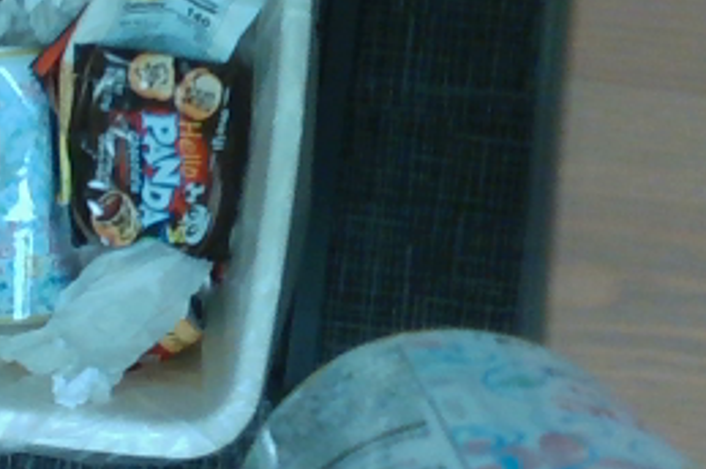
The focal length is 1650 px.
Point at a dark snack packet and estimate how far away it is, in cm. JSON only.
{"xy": [156, 124], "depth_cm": 78.9}
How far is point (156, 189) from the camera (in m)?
0.796
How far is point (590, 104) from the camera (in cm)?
39.7
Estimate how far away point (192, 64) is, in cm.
78.3
